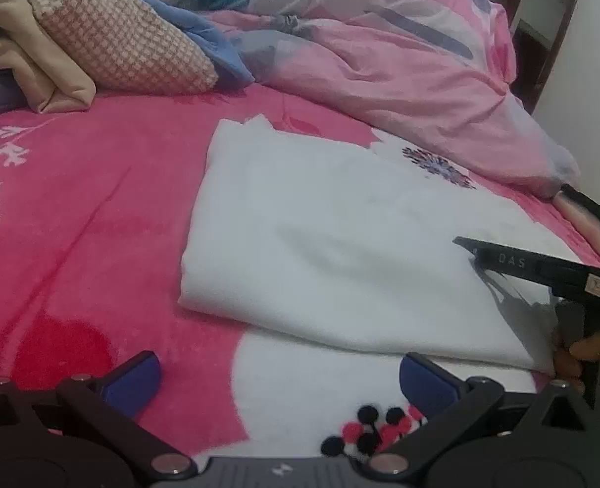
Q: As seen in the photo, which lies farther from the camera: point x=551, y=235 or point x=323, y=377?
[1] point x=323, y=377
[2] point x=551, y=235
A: 2
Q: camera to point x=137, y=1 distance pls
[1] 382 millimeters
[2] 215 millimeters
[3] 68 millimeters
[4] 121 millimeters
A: 1
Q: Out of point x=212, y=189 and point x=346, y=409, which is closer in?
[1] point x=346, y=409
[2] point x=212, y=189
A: 1
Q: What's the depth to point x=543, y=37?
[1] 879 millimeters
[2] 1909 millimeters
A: 2
